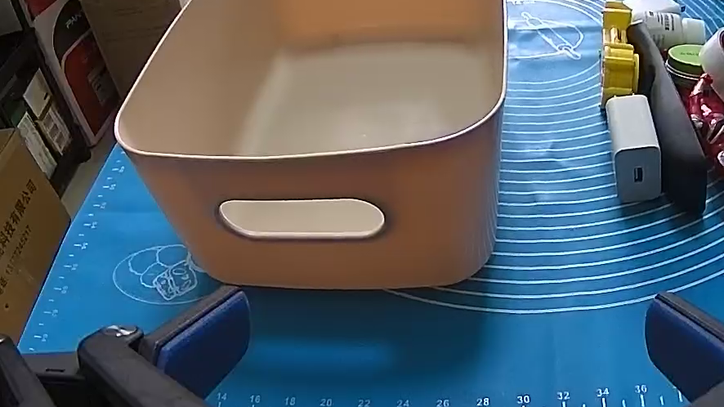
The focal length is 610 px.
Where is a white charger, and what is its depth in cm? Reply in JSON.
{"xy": [635, 145], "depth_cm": 33.9}
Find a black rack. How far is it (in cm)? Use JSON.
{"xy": [3, 64], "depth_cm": 88.8}
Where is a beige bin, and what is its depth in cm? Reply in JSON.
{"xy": [312, 122], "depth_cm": 44.4}
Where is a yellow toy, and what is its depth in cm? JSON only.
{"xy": [616, 15], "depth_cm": 45.7}
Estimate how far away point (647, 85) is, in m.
0.394
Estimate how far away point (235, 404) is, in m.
0.282
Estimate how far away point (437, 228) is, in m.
0.285
